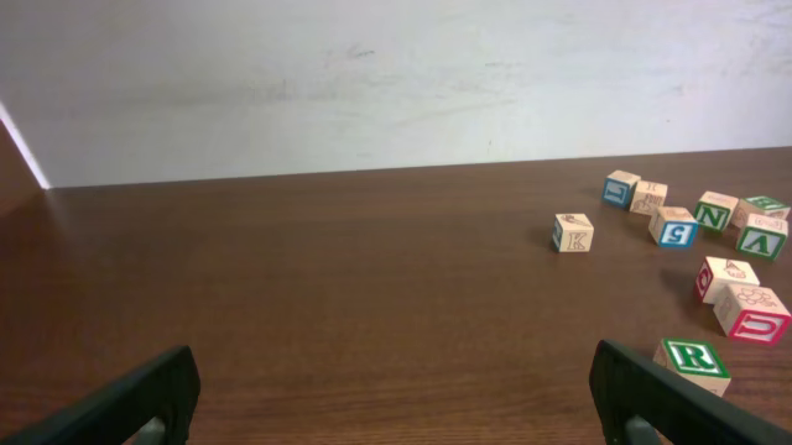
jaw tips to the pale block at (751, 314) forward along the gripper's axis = 16 centimetres
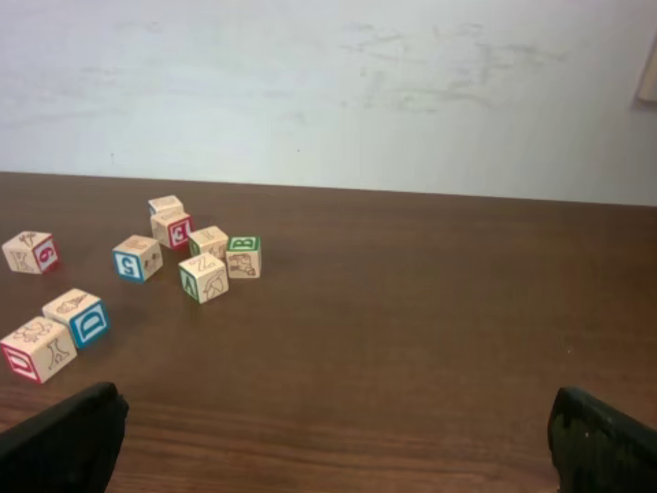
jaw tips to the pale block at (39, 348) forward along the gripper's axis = 17 centimetres
